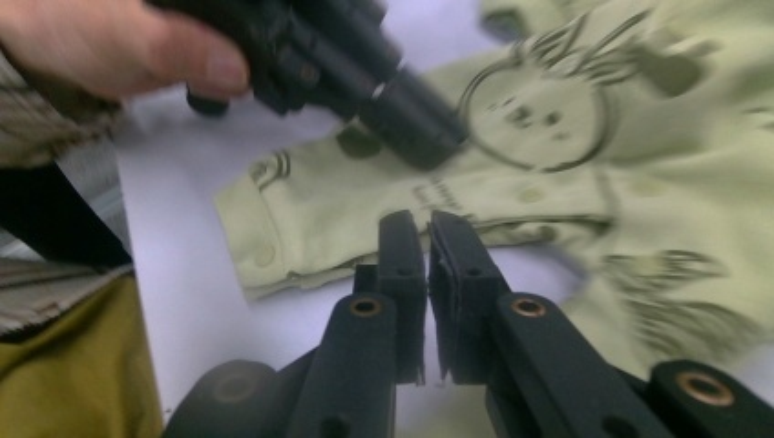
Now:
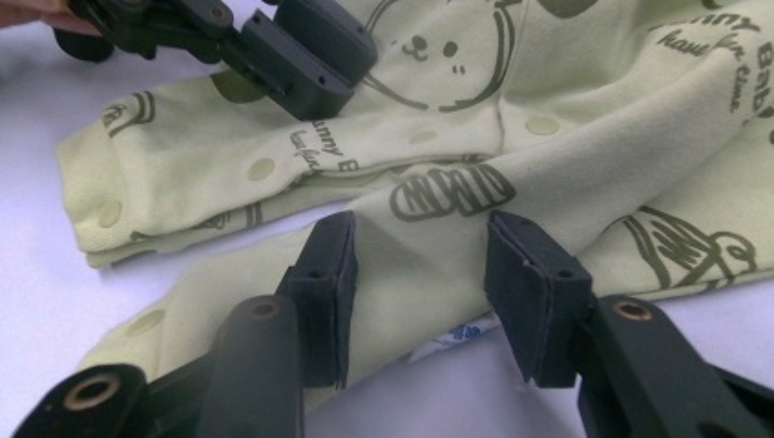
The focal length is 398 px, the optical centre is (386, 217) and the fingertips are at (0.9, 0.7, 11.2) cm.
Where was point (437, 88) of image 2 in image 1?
[541, 151]
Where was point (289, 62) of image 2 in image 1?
[413, 120]
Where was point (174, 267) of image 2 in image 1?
[312, 300]
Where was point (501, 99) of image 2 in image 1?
[604, 163]
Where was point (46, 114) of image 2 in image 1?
[189, 167]
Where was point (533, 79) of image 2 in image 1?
[636, 147]
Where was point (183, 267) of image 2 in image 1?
[321, 300]
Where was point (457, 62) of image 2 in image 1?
[560, 130]
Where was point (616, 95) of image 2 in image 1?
[720, 165]
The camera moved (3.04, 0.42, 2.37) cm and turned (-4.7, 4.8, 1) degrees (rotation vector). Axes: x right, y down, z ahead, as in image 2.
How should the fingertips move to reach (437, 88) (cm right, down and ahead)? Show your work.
Match in image 1: (541, 151)
Lens distortion: small
Corrected for the turn = (541, 151) rotated by (4.7, -4.8, -1) degrees = (505, 117)
Shift in x = 505 - 437 = 68 px
Pixels from centre = 505 - 386 = 119 px
Depth = (focal length * move right - pixels from centre * move ahead) / shift = (398 * 3.04 - 119 * 2.37) / 68 = (1209.92 - 282.03) / 68 = 927.89 / 68 = 13.6 cm
Right of the camera = (x - centre x) * depth / focal length = (437 - 386) * 13.6 / 398 = 1.7 cm
Down from the camera = (y - centre y) * depth / focal length = (88 - 217) * 13.6 / 398 = -4.4 cm
Offset = (right, down, depth) - fingertips = (1.7, -4.4, 13.6) - (0.9, 0.7, 11.2) = (0.8, -5.1, 2.4) cm
Would the fingertips close on that exact spot? no
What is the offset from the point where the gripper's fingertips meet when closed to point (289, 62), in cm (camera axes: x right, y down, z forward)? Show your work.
Match in image 1: (413, 120)
Lens distortion: small
Corrected for the turn = (413, 120) rotated by (4.7, -4.8, -1) degrees = (378, 85)
Shift in x = 378 - 289 = 89 px
Pixels from centre = 378 - 386 = -8 px
Depth = (focal length * move right - pixels from centre * move ahead) / shift = (398 * 3.04 - (-8) * 2.37) / 89 = (1209.92 - (-18.96)) / 89 = 1228.88 / 89 = 13.8 cm
Right of the camera = (x - centre x) * depth / focal length = (289 - 386) * 13.8 / 398 = -3.4 cm
Down from the camera = (y - centre y) * depth / focal length = (62 - 217) * 13.8 / 398 = -5.4 cm
Offset = (right, down, depth) - fingertips = (-3.4, -5.4, 13.8) - (0.9, 0.7, 11.2) = (-4.3, -6.1, 2.6) cm
Would the fingertips close on that exact spot? no
